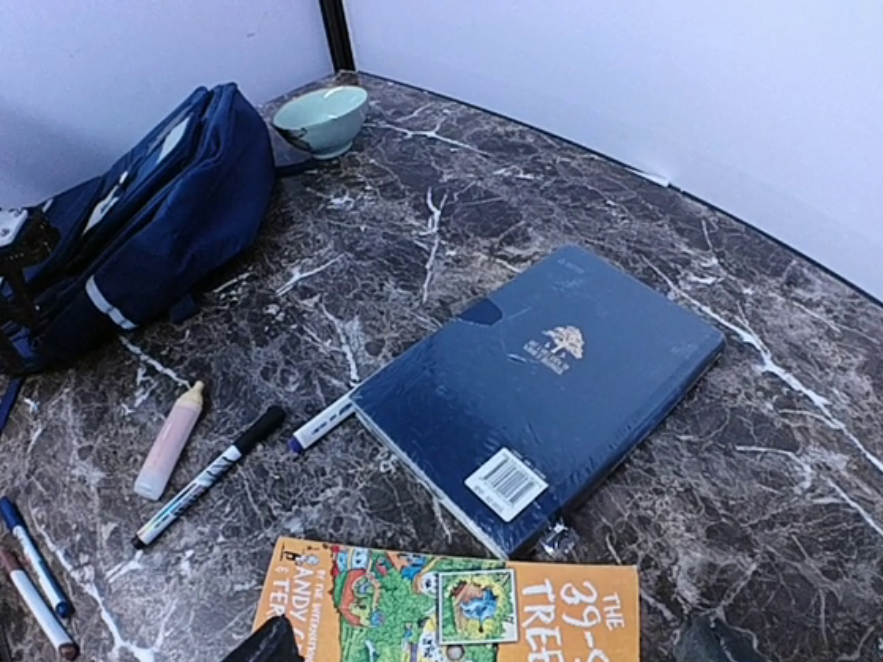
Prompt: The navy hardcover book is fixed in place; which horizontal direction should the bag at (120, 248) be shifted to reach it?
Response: Right

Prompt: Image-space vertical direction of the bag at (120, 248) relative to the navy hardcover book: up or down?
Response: Up

